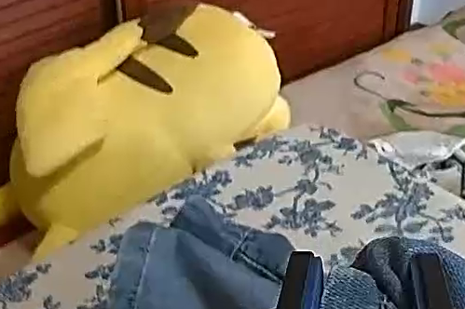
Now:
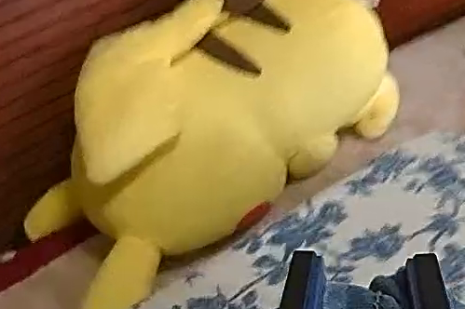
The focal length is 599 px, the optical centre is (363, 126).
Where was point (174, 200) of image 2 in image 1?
[98, 197]
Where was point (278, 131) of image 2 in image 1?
[186, 140]
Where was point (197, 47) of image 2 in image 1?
[119, 69]
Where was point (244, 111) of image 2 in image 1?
[158, 122]
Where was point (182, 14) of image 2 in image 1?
[108, 40]
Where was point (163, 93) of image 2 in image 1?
[91, 104]
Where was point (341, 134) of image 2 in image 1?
[239, 145]
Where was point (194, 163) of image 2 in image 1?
[115, 164]
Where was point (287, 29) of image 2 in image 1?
[194, 55]
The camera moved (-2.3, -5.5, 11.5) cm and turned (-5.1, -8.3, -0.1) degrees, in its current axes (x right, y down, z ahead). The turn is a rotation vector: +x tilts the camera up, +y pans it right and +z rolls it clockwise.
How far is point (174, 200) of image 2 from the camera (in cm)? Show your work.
In image 1: (98, 197)
Lens distortion: too large to triangulate
Estimated depth ≈ 61.7 cm
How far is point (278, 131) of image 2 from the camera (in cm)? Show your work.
In image 1: (186, 140)
Lens distortion: too large to triangulate
Estimated depth ≈ 67.7 cm
